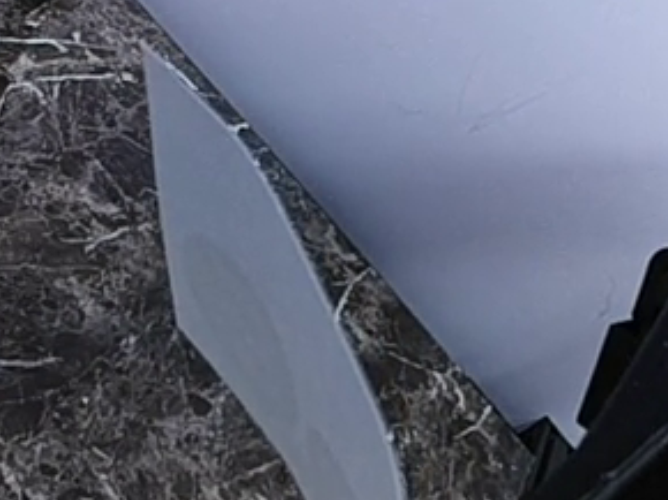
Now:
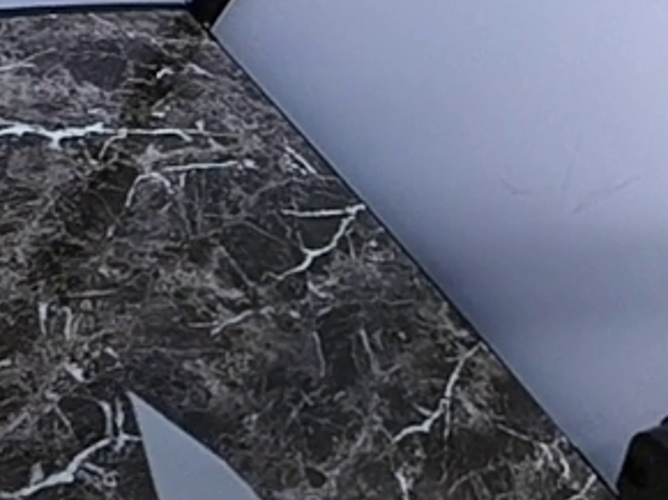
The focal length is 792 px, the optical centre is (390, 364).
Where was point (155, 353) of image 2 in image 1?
[24, 270]
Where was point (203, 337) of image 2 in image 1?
[77, 254]
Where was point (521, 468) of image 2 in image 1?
[415, 398]
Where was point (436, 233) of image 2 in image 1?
[322, 156]
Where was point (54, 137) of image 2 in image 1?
out of view
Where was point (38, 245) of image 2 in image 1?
out of view
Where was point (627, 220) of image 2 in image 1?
[524, 141]
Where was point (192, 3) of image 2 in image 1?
out of view
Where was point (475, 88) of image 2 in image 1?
[367, 4]
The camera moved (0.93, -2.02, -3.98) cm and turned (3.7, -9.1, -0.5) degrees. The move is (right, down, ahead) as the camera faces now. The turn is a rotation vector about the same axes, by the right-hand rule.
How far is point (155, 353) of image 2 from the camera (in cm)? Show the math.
Same point in image 1: (24, 270)
Lens distortion: too large to triangulate
Depth by eye ≈ 48.6 cm
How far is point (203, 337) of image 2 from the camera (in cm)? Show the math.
Same point in image 1: (77, 254)
Lens distortion: too large to triangulate
Depth by eye ≈ 52.1 cm
